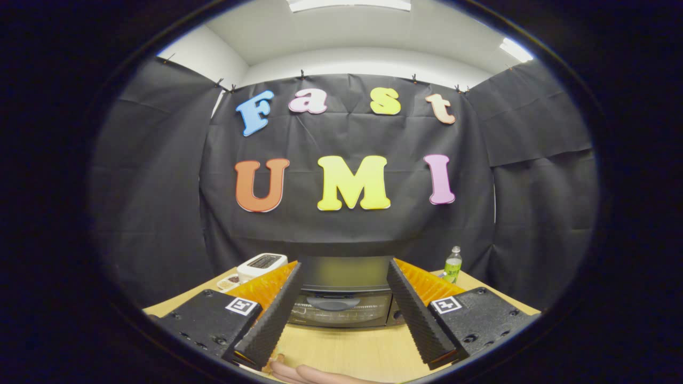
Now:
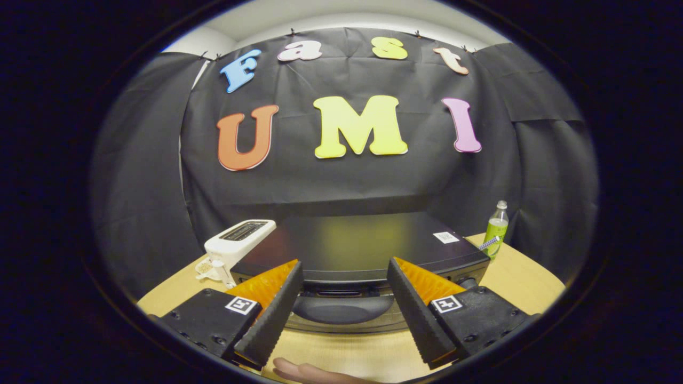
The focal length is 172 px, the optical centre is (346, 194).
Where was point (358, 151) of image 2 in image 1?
[351, 206]
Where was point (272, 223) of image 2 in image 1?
[284, 257]
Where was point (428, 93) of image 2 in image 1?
[413, 150]
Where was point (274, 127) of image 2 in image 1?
[285, 179]
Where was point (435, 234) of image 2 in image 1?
hidden
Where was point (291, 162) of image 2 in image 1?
[298, 211]
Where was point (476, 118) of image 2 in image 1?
[455, 169]
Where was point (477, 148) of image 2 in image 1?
[450, 199]
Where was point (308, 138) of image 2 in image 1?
[313, 192]
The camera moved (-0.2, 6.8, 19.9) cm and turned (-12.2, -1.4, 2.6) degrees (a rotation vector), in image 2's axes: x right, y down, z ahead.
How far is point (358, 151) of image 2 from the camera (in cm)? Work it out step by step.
In image 1: (351, 206)
Lens distortion: too large to triangulate
Depth ≈ 61.2 cm
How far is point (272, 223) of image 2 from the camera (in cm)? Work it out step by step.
In image 1: (284, 257)
Lens distortion: too large to triangulate
Depth ≈ 47.0 cm
